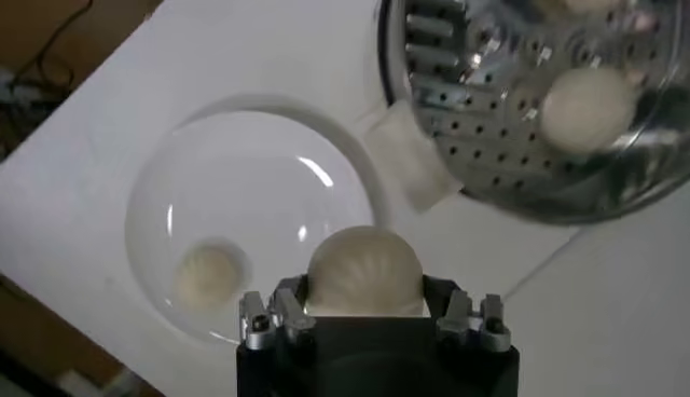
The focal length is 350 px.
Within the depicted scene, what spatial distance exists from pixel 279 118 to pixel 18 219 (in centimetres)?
35.7

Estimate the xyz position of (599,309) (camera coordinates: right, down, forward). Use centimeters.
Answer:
(30.6, 13.2, 42.6)

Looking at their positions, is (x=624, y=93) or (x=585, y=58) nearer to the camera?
(x=624, y=93)

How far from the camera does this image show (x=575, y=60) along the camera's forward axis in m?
0.33

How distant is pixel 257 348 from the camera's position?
143 mm

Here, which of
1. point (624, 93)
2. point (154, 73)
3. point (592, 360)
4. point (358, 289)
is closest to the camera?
point (358, 289)

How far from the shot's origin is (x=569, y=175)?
34.9 cm

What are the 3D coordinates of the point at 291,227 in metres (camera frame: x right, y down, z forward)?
(-0.078, 0.037, 0.479)

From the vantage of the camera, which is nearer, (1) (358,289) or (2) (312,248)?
(1) (358,289)

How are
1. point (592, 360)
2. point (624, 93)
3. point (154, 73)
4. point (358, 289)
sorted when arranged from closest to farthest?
point (358, 289)
point (624, 93)
point (592, 360)
point (154, 73)

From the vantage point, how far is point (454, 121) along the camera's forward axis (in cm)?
33.1

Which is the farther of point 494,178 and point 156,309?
point 156,309

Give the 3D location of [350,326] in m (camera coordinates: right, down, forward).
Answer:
(0.001, 0.057, 0.160)

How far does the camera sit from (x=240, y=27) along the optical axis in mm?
425

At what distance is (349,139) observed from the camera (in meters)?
0.47

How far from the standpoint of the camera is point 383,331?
15.6cm

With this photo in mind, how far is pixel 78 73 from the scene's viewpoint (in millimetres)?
967

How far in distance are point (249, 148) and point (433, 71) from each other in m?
0.24

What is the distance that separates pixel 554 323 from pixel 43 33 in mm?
1346

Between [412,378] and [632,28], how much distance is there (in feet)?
1.25

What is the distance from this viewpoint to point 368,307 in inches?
7.97

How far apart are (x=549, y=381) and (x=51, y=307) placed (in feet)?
2.09

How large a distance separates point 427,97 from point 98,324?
51.8 centimetres
